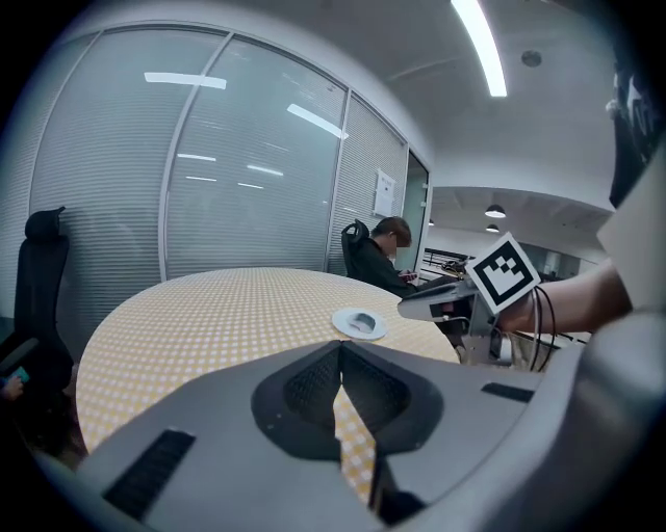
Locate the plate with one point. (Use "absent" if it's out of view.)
x=342, y=325
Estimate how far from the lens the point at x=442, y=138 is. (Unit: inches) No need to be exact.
81
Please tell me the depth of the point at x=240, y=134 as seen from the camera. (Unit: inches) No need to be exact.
26
